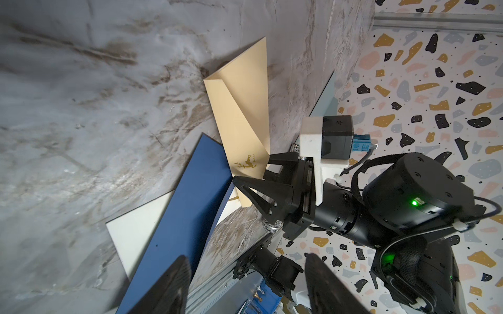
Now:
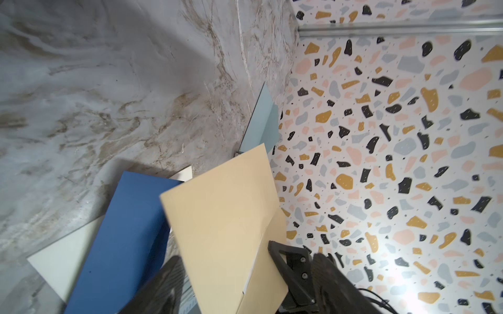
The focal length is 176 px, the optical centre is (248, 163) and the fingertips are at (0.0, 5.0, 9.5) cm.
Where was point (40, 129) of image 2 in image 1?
[147, 73]
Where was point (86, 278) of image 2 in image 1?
[150, 255]
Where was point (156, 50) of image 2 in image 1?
[265, 2]
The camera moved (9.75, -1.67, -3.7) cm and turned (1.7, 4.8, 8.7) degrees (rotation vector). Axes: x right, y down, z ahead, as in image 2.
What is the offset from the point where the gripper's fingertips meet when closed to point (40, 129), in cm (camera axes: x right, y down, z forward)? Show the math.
Match in image 1: (147, 73)
Lens distortion: small
With the camera's turn undone = (147, 73) rotated by (-1.7, -4.8, -8.7) degrees = (115, 93)
Shift in x = 115 − 40 = 75 px
Pixels from centre = 115 − 248 = -133 px
Depth = (focal length × move right − pixels from centre × move ahead) / shift = (176 × 9.75 − (-133) × (-3.7)) / 75 = (1716 − 492.1) / 75 = 1223.9 / 75 = 16.3 cm
Right of the camera ≈ -19.3 cm
Down from the camera ≈ -3.0 cm
Offset = (right, down, depth) − fingertips = (-19.3, -3.0, 16.3) − (0.0, 5.0, 9.5) = (-19.3, -8.0, 6.8) cm
Between the fingers? no
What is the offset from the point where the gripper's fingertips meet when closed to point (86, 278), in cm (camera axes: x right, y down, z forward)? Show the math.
Match in image 1: (150, 255)
Lens distortion: small
With the camera's turn undone = (150, 255) rotated by (-1.7, -4.8, -8.7) degrees = (145, 283)
Shift in x = 145 − 86 = 59 px
Pixels from centre = 145 − 248 = -103 px
Depth = (focal length × move right − pixels from centre × move ahead) / shift = (176 × 9.75 − (-103) × (-3.7)) / 59 = (1716 − 381.1) / 59 = 1334.9 / 59 = 22.6 cm
Right of the camera ≈ -20.9 cm
Down from the camera ≈ 13.8 cm
Offset = (right, down, depth) − fingertips = (-20.9, 13.8, 22.6) − (0.0, 5.0, 9.5) = (-20.9, 8.8, 13.1) cm
Between the fingers? no
